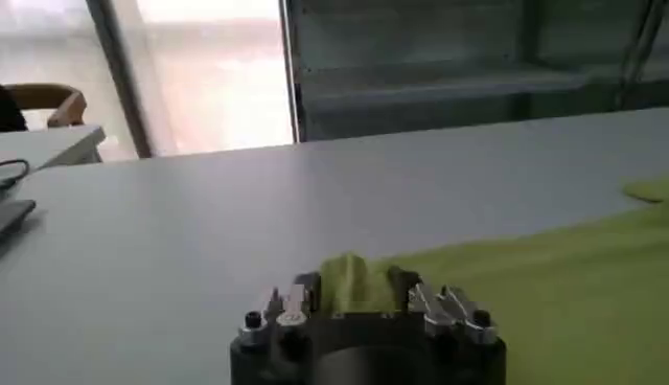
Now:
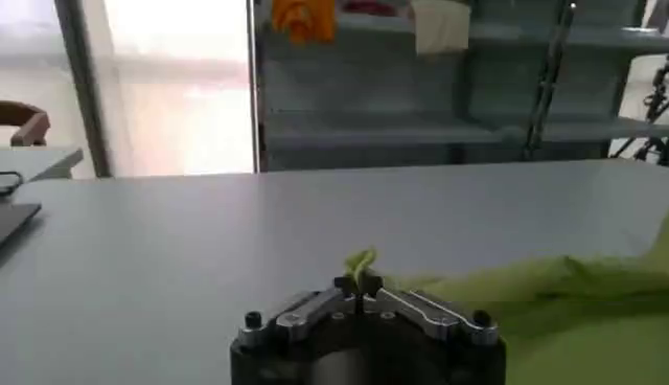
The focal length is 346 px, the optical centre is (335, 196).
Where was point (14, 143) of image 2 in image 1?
[50, 126]
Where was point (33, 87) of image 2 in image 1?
[70, 66]
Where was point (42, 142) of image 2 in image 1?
[80, 122]
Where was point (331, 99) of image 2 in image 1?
[374, 53]
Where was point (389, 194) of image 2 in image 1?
[466, 163]
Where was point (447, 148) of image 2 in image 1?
[510, 99]
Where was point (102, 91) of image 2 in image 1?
[135, 65]
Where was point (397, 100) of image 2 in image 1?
[450, 48]
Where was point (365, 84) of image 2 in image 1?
[412, 31]
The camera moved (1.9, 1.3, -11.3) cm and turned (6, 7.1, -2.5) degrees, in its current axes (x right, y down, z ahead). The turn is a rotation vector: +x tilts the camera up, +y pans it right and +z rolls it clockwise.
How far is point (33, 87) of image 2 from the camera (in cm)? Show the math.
Same point in image 1: (70, 66)
Lens distortion: small
Corrected for the turn = (70, 66) rotated by (-6, -7.1, 2.5) degrees = (12, 81)
Shift in x = 12 - 33 = -21 px
Pixels from centre = 12 - 335 = -323 px
Depth = (focal length · move right - pixels from centre · move ahead) / shift = (346 · 1.9 - (-323) · (-11.3)) / (-21) = (657.4 - 3649.9) / (-21) = -2992.5 / (-21) = 142.5 cm
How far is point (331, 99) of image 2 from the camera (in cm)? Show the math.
Same point in image 1: (374, 53)
Lens distortion: small
Corrected for the turn = (374, 53) rotated by (-6, -7.1, 2.5) degrees = (335, 95)
Shift in x = 335 - 331 = 4 px, too small to triangulate
Depth ≈ 147.4 cm
